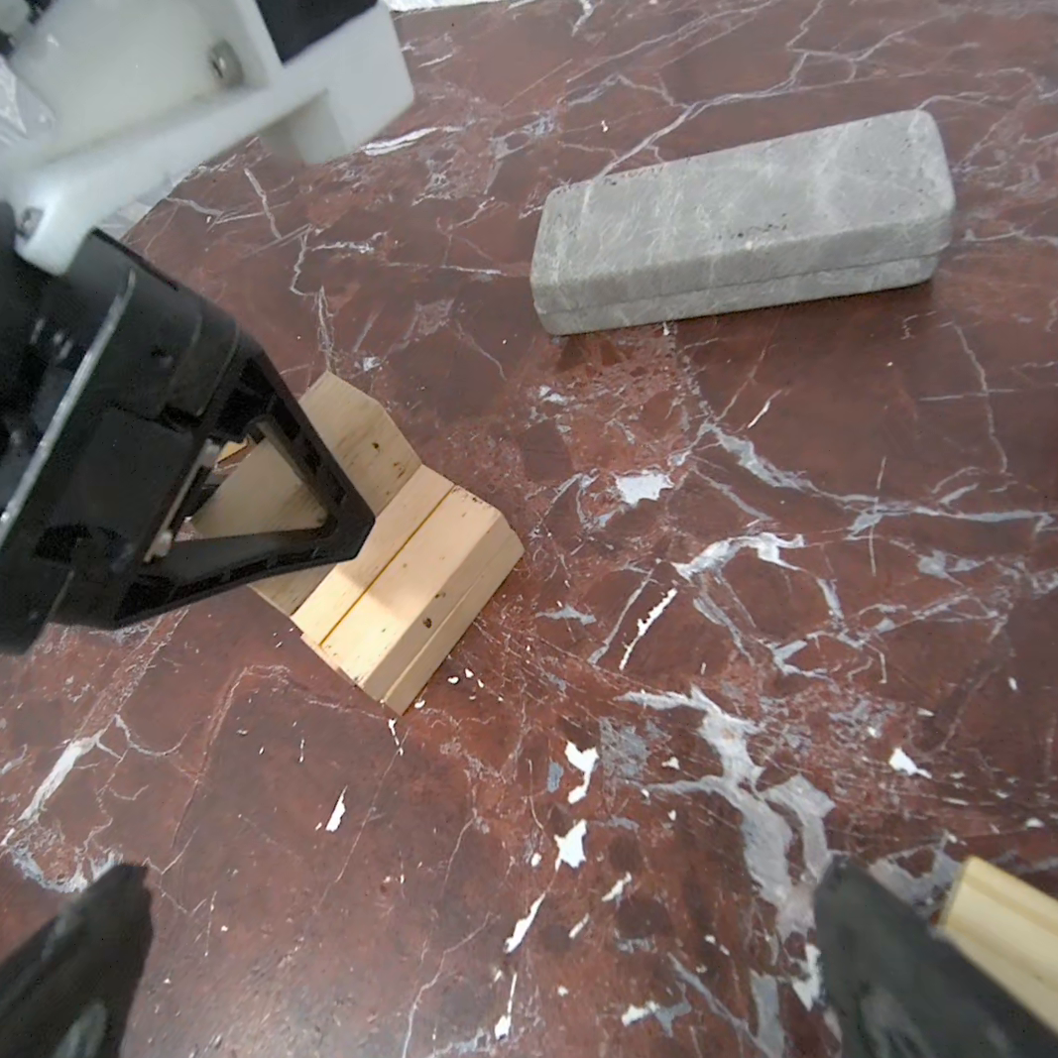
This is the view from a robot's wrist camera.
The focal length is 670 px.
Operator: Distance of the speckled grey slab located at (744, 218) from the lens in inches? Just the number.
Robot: 10.6
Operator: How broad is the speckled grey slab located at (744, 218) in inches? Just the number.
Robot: 2.8
